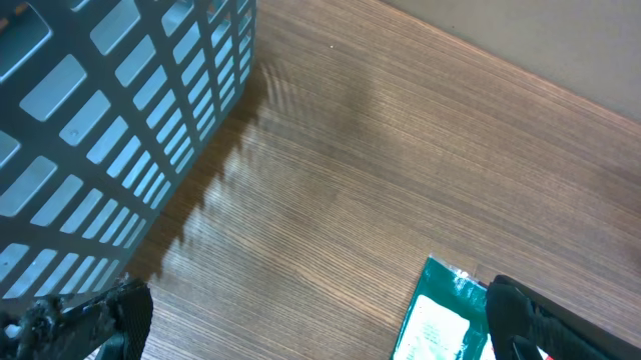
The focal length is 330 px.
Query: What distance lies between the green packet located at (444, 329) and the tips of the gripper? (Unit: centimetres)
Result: Measured at the fingertips, my distance to the green packet located at (444, 329) is 25.8 cm.
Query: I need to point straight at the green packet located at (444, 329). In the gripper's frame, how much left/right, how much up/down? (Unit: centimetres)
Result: The alignment correction needed for the green packet located at (444, 329) in gripper coordinates is 11.4 cm to the right and 18.5 cm down.
